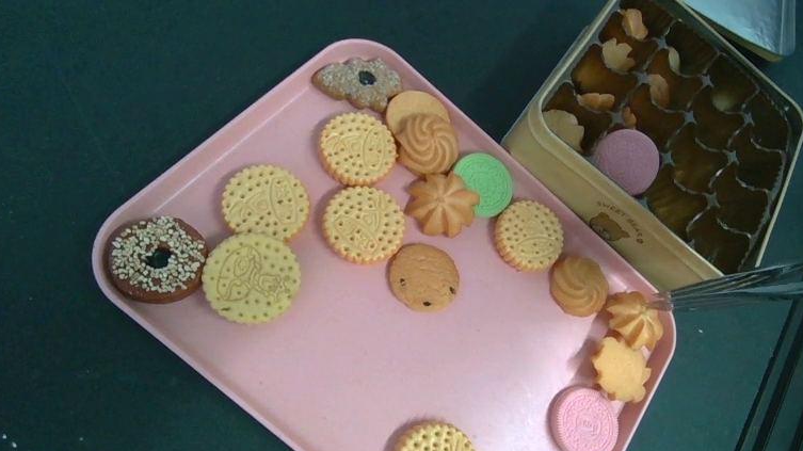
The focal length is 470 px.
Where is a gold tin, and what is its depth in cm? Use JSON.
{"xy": [726, 125], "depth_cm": 34.2}
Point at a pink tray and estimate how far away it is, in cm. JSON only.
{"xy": [356, 367], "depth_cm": 25.8}
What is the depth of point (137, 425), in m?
0.22
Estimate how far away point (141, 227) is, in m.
0.23
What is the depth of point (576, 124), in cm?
30.9
